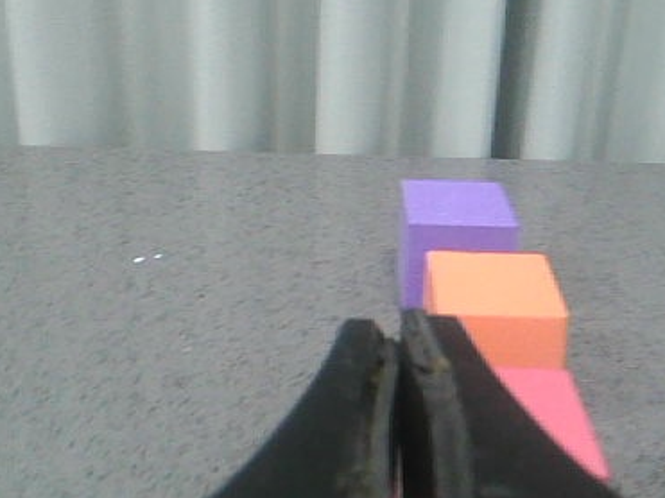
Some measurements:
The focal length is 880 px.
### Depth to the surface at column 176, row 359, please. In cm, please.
46.5 cm.

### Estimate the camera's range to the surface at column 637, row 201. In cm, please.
65.5 cm.

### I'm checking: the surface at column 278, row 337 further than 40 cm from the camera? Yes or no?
Yes.

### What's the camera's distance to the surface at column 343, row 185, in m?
0.663 m.

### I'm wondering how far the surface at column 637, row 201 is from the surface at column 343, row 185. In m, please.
0.224 m.

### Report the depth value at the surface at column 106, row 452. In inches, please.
15.9 in.

